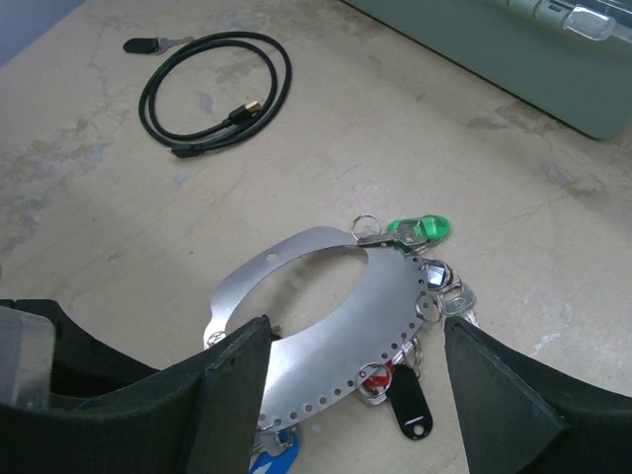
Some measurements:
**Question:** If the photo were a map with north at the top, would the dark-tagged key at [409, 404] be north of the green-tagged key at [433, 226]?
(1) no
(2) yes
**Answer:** (1)

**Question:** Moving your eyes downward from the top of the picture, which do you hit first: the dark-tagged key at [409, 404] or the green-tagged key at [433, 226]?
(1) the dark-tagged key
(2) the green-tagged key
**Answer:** (2)

